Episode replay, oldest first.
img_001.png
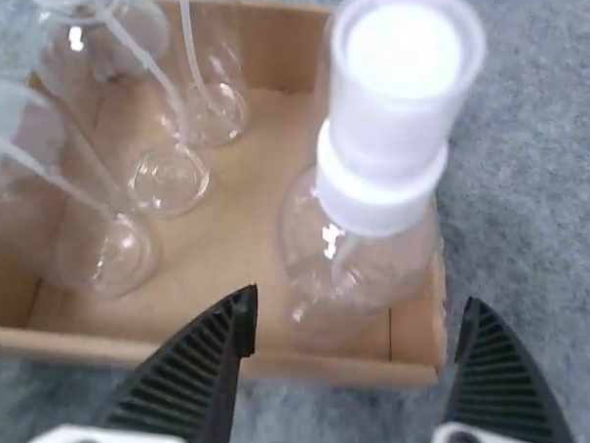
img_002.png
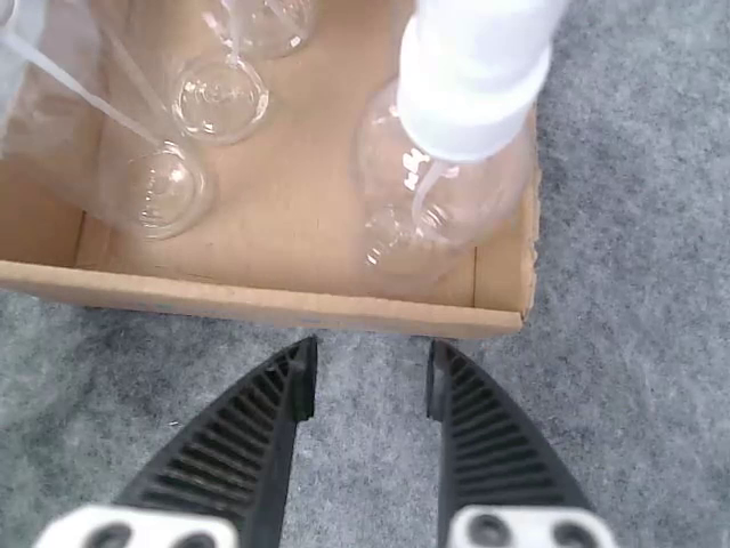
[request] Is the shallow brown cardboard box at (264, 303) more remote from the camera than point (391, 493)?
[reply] No.
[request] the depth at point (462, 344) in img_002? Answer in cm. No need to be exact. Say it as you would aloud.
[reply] Twenty centimetres.
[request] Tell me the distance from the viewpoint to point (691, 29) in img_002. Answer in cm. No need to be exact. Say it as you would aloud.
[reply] Twenty-three centimetres.
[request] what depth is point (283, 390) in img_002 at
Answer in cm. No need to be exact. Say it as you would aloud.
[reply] Twelve centimetres.
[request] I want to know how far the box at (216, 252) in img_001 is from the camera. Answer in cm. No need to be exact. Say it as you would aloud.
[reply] Twenty centimetres.
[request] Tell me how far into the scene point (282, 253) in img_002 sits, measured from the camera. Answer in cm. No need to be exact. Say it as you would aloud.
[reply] Twenty centimetres.
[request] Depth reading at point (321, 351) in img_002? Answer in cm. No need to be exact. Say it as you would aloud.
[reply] Nineteen centimetres.
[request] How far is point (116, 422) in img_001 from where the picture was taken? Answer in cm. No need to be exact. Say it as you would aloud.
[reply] Eight centimetres.
